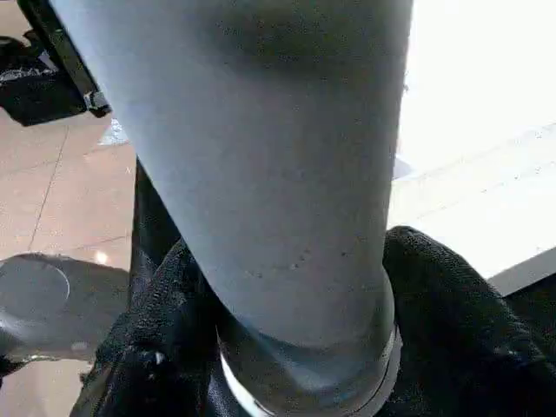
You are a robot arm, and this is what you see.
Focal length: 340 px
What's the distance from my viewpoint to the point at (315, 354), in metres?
~0.081 metres

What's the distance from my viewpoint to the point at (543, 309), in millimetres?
~167 millimetres

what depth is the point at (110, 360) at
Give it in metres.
~0.061 metres

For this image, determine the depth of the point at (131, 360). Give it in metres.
~0.061 metres

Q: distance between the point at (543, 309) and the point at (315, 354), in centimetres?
~15.0 centimetres

